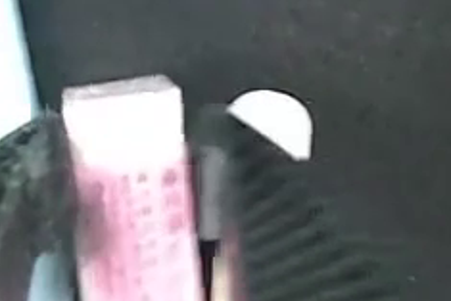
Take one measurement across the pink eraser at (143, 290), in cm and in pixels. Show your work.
Actual span ≈ 1.7 cm
Edge pixels: (81, 296), (199, 285)
Span in pixels = √((199 − 81)² + (296 − 285)²) = 119 px
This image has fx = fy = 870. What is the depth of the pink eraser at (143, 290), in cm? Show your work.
Distance = focal length × actual span / span in pixels = 870 × 1.7 / 119 = 12.4 cm
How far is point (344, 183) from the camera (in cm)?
13.3
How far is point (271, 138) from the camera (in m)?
0.131
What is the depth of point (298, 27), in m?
0.131
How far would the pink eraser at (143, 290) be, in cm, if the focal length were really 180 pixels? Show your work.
Distance = focal length × actual span / span in pixels = 180 × 1.7 / 119 = 2.6 cm
